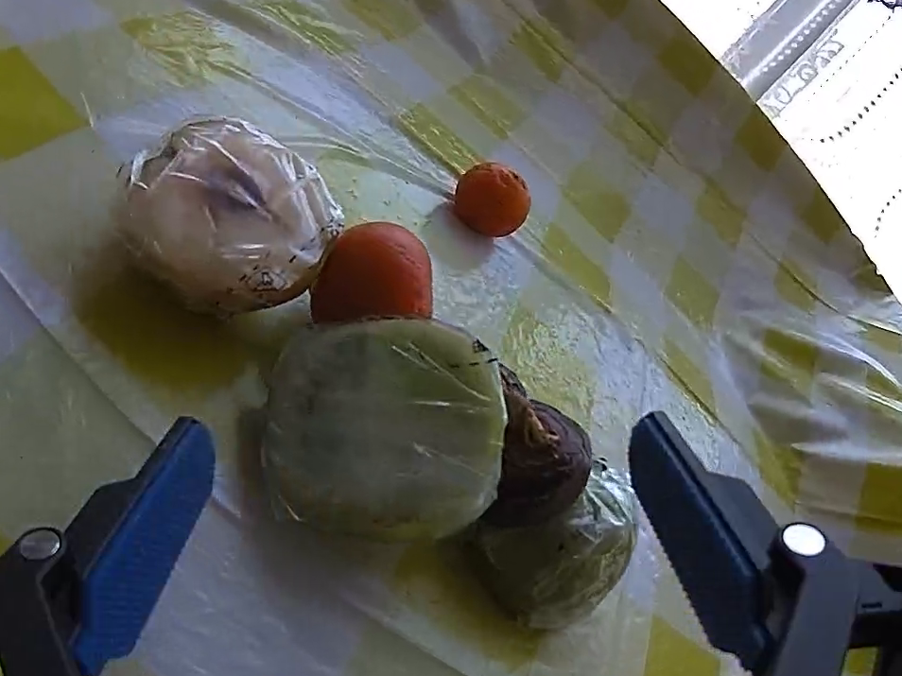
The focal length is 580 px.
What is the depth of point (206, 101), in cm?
22.9
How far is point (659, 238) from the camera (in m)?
0.454
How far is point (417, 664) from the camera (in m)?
0.130
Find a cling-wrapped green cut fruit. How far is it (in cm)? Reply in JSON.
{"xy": [382, 416], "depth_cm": 13.6}
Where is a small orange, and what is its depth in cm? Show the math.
Position in the image: (493, 199)
Opposite edges: (458, 182), (526, 217)
Size in the image = √((526 - 458)² + (217 - 182)²) = 76 px
Real size ≈ 3.8 cm
Depth = focal length × real size / size in the image = 580 × 3.8 / 76 = 29.0 cm
